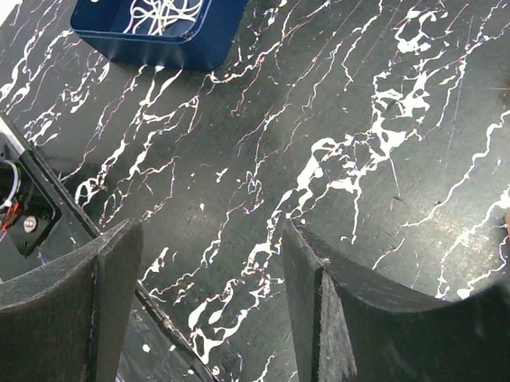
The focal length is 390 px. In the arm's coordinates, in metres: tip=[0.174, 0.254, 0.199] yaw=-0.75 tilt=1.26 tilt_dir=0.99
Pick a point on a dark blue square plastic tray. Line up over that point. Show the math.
Dark blue square plastic tray: pixel (193, 45)
Going straight down, the gripper lands at: (326, 273)
Offset right in the picture ≈ -0.092 m
Offset up in the picture ≈ 0.209 m
Picture right, in the arm's axes = (cos(yaw), sin(yaw)) = (cos(-0.75), sin(-0.75)) = (0.732, -0.682)
Picture up, in the arm's axes = (-sin(yaw), cos(yaw)) = (0.682, 0.732)
Move = offset right × picture right + offset up × picture up = -0.092 × (0.732, -0.682) + 0.209 × (0.682, 0.732) = (0.075, 0.216) m
Goal = tip + move = (0.174, 0.254) + (0.075, 0.216) = (0.249, 0.470) m
Length of the move = √(0.075² + 0.216²) = 0.229 m
Lined up already (within 0.02 m)? 0.229 ≥ 0.02, so no
